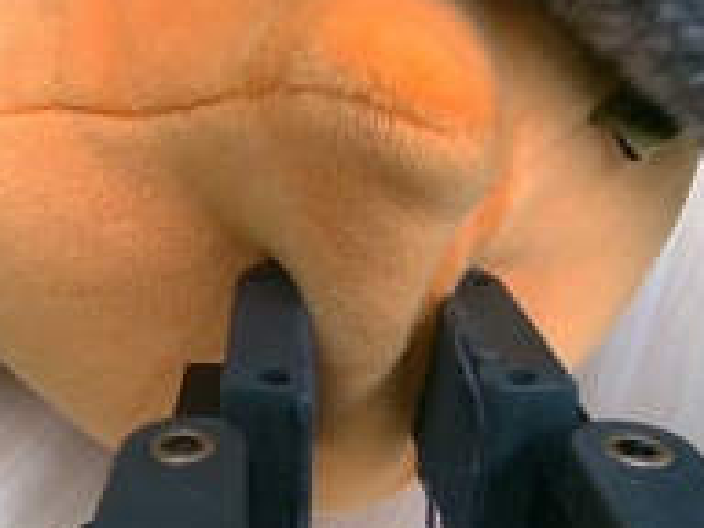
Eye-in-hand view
Q: I'm wondering how far the orange plush seen at (251, 122) is from the surface at (9, 38).
A: 4.1 centimetres
Q: I want to know how far the orange plush seen at (251, 122) is from the camera.
A: 8.7 centimetres
Q: how far past the surface at (203, 298) is the surface at (20, 390), depth-wise
A: 4.9 centimetres
Q: Determine the distance from the surface at (20, 390) to the surface at (320, 339).
A: 8.4 centimetres
Q: Give me the direct distance from the surface at (478, 265) to the surface at (203, 298).
A: 3.5 centimetres
Q: camera to the surface at (192, 243) distance pls
A: 9.8 centimetres
Q: From where this photo was taken, how far away is the surface at (478, 265)?
A: 10.3 centimetres
Q: Is it more than 5.2 centimetres from the camera to the surface at (320, 339)?
A: yep
